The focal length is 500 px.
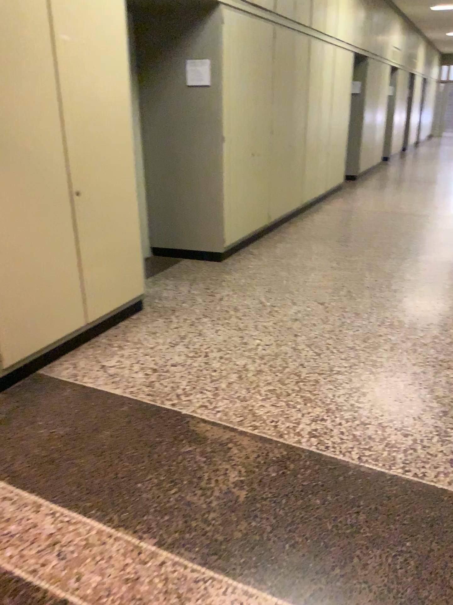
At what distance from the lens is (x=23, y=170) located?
8.34 feet

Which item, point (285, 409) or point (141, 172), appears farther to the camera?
point (141, 172)

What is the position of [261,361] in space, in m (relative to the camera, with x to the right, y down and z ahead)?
(0.22, 0.39, 3.01)

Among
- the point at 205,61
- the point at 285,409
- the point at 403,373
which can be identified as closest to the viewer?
the point at 285,409

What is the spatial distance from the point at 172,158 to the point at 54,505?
347 centimetres

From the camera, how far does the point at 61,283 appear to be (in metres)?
2.94

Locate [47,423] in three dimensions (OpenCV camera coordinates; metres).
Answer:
(-0.86, 0.61, 2.42)

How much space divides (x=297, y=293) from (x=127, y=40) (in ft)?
7.18

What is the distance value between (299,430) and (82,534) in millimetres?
1058

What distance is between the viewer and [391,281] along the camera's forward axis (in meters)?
4.34

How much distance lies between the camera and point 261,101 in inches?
191

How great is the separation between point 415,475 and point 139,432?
1.22 meters

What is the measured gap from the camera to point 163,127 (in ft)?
15.2

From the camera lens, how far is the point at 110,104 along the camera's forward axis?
3104mm

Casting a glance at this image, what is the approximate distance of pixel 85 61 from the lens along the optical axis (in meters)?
2.84

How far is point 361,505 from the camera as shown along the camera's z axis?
6.27ft

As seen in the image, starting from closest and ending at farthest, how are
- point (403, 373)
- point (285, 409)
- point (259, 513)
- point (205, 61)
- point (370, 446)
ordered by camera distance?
point (259, 513), point (370, 446), point (285, 409), point (403, 373), point (205, 61)

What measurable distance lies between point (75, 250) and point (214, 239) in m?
2.00

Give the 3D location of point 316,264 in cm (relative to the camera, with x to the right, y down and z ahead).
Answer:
(86, -30, 480)

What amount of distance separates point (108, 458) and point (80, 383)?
0.70m

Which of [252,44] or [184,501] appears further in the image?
[252,44]

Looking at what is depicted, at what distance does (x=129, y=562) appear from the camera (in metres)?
1.69

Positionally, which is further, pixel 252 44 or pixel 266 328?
pixel 252 44
